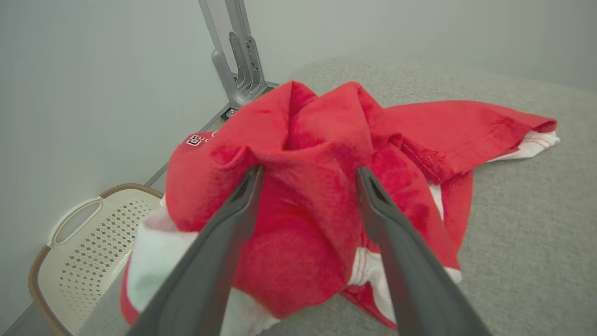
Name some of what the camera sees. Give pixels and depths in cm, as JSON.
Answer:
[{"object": "perforated cream basket", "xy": [79, 243], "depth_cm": 45.6}]

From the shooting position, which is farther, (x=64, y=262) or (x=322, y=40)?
(x=322, y=40)

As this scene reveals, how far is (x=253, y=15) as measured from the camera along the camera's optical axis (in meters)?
0.667

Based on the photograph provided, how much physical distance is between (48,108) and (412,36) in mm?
732

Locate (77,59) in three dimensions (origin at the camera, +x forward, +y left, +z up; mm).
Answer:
(368, 377, 172)

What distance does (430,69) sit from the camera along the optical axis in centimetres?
28.3

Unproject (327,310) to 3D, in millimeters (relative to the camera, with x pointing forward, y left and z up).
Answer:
(128, -17, -85)

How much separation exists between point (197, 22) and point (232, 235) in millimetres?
656

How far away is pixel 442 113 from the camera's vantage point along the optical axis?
0.572 feet

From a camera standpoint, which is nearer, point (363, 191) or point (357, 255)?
point (363, 191)

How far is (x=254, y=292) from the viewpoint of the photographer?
9.0 centimetres

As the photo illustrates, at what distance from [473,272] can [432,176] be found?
60mm

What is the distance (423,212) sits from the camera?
11.2cm

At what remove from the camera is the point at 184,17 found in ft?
1.715

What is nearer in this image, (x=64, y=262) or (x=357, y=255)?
(x=357, y=255)

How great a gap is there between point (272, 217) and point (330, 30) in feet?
2.066

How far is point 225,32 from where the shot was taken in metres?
0.755

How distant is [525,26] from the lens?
421 millimetres
